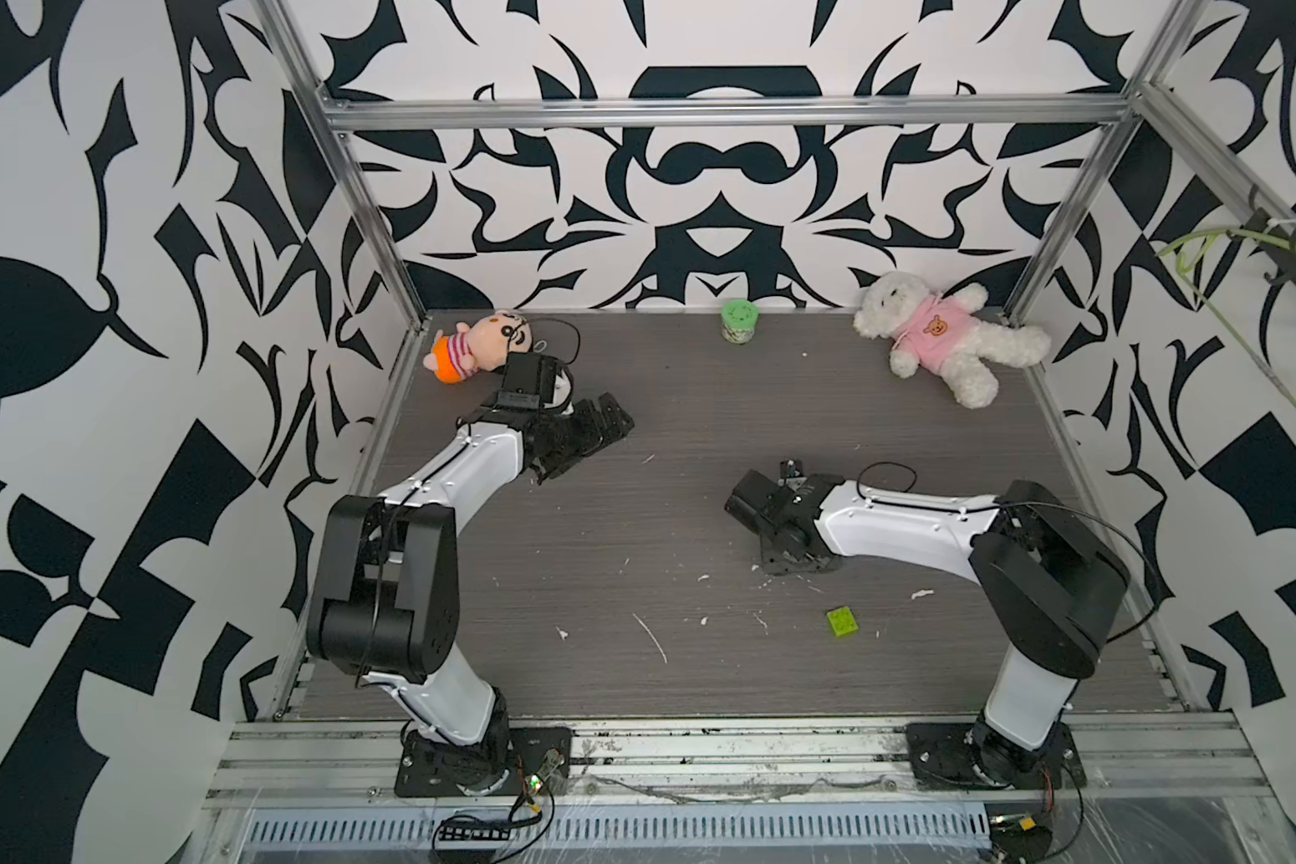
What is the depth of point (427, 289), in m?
1.212
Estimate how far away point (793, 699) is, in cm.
81.0
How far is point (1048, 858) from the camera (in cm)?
70.0
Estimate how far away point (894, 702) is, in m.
0.805
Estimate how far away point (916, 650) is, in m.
0.845
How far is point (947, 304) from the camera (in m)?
1.123
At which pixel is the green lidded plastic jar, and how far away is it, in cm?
(739, 315), 115.5 cm
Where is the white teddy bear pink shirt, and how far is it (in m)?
(940, 334), 1.087 m
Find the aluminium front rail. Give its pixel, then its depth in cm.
(1153, 764), 76.7 cm
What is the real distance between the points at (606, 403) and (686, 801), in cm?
48.4
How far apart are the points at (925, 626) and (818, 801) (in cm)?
26.4
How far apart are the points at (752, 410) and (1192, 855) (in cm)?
76.1
